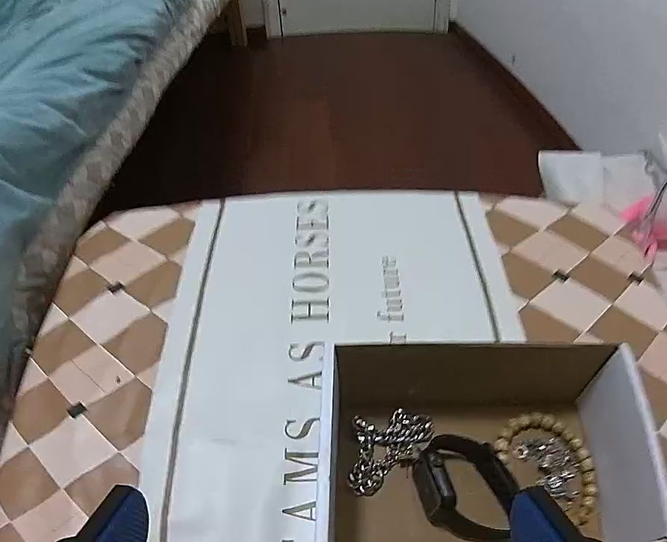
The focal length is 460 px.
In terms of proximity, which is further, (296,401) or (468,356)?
(296,401)

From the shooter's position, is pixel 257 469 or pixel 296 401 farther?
pixel 296 401

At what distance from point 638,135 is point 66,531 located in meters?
1.28

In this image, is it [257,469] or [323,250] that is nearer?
[257,469]

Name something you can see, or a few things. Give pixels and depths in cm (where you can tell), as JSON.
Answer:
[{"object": "white printed runner", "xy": [263, 523], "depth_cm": 23.6}, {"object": "wooden bead bracelet", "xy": [529, 430]}, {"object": "open cardboard box", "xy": [634, 418], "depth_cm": 21.1}, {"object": "black watch", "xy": [454, 486]}, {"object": "silver chain", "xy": [387, 448]}]

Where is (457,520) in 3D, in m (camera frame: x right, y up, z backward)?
(0.069, -0.133, -0.217)

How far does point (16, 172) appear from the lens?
0.39 meters

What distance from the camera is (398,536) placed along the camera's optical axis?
229 mm

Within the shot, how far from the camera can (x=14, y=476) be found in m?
0.25

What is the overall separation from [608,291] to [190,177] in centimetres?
117.8

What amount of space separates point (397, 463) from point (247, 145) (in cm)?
127.7

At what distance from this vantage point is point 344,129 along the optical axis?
1.43m

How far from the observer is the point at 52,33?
0.66 meters

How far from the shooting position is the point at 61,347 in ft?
1.08

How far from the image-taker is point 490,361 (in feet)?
0.81

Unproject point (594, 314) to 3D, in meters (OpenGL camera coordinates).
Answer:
(0.217, -0.028, -0.338)

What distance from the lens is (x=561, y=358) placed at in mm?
245

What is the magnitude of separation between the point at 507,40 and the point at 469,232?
5.372 feet
